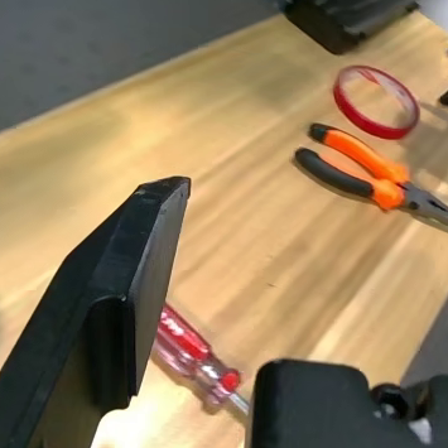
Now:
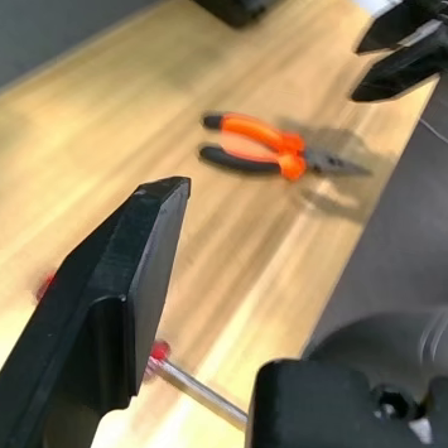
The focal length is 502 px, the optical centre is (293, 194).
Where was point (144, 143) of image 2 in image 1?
[233, 155]
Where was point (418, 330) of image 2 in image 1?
out of view
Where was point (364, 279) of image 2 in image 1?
[436, 338]
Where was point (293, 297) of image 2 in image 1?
[381, 337]
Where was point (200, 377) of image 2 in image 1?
hidden
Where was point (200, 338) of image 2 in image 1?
hidden
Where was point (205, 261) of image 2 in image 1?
[286, 285]
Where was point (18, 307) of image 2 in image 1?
hidden
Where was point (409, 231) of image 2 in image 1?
out of view
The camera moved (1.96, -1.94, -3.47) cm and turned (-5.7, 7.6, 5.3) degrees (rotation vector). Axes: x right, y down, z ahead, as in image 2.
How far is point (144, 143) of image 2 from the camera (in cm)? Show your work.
Match in image 1: (233, 155)
Lens distortion: small
With the camera's turn undone = (233, 155) rotated by (5.7, -7.6, -5.3) degrees = (157, 112)
Parallax in y = 112 - 143 = -31 px
Pixels from centre = 112 - 194 = -82 px
Depth = (focal length * move down - pixels from centre * move ahead) / parallax = (502 * (-1.94) - (-82) * (-3.47)) / (-31) = (-973.88 - 284.54) / (-31) = -1258.42 / (-31) = 40.6 cm
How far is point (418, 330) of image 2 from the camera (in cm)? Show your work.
Match in image 1: out of view, so can't triangulate
Depth ≈ 51.6 cm
